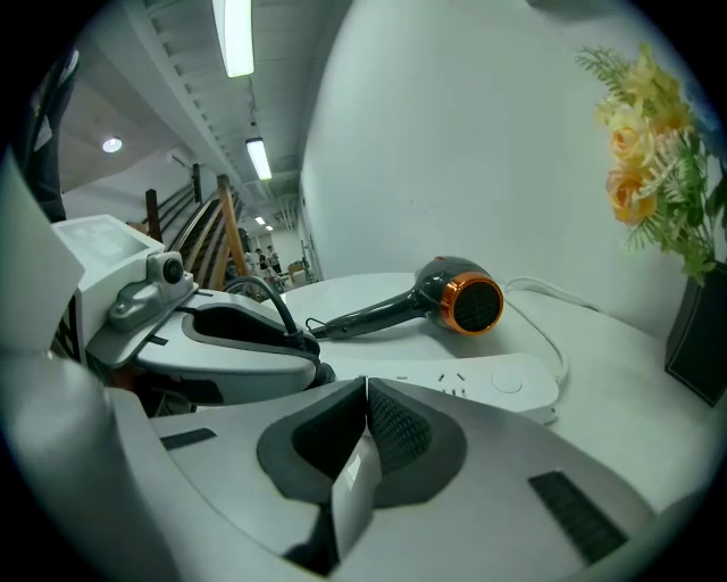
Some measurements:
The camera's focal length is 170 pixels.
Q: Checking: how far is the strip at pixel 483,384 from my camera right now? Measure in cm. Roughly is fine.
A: Close to 10 cm.
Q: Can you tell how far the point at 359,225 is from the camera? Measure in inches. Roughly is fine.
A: Depth: 38 in.
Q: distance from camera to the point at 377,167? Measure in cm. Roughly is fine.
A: 62 cm from the camera.
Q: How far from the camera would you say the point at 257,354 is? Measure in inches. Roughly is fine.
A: Looks like 3 in.
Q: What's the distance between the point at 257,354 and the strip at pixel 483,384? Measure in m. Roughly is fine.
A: Best guess: 0.15 m.
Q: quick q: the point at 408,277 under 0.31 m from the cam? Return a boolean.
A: False
